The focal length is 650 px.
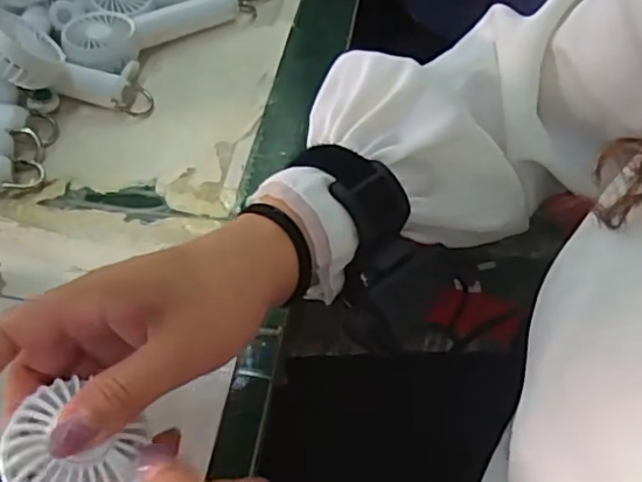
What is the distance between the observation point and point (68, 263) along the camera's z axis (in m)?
0.396

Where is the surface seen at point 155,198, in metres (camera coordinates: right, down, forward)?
(-0.111, -0.028, 0.432)

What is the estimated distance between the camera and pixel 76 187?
43.7 centimetres

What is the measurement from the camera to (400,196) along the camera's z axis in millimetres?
321

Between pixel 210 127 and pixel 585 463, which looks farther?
pixel 210 127

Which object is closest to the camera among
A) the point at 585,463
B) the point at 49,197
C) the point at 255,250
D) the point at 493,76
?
the point at 585,463

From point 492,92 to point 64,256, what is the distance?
0.269 metres

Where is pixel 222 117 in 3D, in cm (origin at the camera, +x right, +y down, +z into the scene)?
(-7.4, -9.3, 48.5)

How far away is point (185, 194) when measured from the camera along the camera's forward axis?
1.432ft

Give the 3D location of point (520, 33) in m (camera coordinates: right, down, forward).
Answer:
(0.102, -0.107, 0.346)

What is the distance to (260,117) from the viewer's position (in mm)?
483

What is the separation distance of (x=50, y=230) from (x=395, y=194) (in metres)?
0.229

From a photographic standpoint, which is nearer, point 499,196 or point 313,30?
point 499,196

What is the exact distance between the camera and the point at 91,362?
0.283 meters

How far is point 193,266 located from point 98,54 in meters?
0.296

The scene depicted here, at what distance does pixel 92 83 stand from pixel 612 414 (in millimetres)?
406

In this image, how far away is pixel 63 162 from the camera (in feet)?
1.471

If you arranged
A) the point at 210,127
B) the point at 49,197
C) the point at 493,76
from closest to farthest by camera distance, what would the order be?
the point at 493,76
the point at 49,197
the point at 210,127

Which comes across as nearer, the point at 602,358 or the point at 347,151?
the point at 602,358

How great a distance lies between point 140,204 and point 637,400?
1.032 ft

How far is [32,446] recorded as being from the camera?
9.36 inches

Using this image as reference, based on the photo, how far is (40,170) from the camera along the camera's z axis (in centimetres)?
43.9

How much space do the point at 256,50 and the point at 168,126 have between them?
112 millimetres
